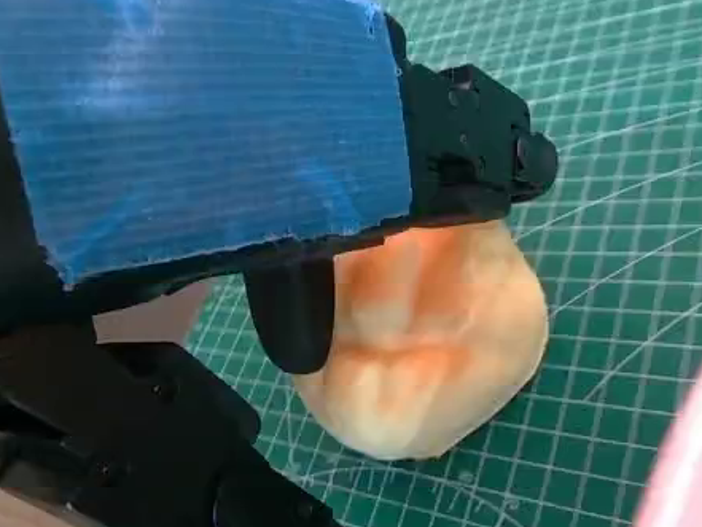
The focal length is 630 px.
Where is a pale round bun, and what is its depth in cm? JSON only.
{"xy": [427, 343], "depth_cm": 15.2}
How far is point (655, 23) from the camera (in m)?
0.228
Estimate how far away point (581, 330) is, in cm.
18.3
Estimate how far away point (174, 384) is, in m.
0.087
